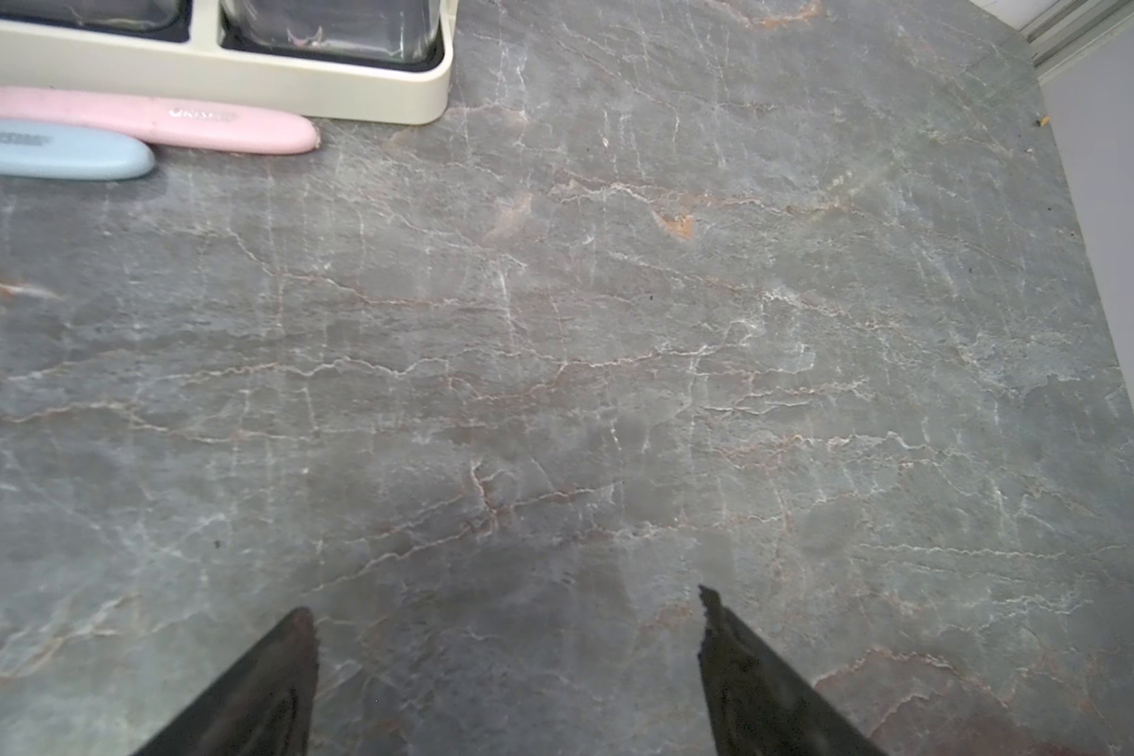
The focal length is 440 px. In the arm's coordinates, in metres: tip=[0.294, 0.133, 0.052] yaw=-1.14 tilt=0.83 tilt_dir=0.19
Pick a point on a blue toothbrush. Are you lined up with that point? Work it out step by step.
Blue toothbrush: pixel (6, 148)
Where the gripper would land if lowered straight down: (474, 614)
Error right in the picture ≈ -0.140 m
Error up in the picture ≈ 0.114 m
Picture right, in the arm's axes = (cos(yaw), sin(yaw)) = (cos(-1.14), sin(-1.14)) = (0.418, -0.909)
Picture up, in the arm's axes = (-sin(yaw), cos(yaw)) = (0.909, 0.418)
Move = error right * picture right + error up * picture up = -0.140 * (0.418, -0.909) + 0.114 * (0.909, 0.418) = (0.045, 0.175) m
Goal = tip + move = (0.294, 0.133) + (0.045, 0.175) = (0.339, 0.308) m
Length of the move = sqrt(0.045^2 + 0.175^2) = 0.181 m
Lined up (within 0.02 m)? 0.181 >= 0.02, so no
